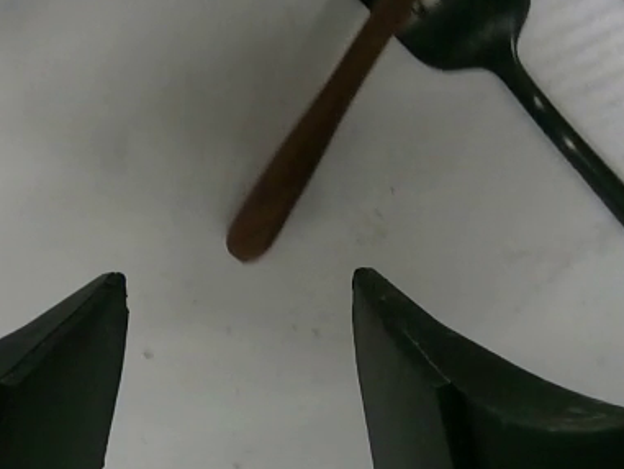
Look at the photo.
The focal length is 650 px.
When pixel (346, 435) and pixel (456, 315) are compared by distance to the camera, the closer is pixel (456, 315).
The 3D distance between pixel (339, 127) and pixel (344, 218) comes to 2.7 cm.
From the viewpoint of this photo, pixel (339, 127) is 15.5 cm away.
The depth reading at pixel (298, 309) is 19.3 cm.
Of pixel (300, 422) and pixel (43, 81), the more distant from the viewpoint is pixel (300, 422).
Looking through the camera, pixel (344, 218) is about 17.1 cm away.
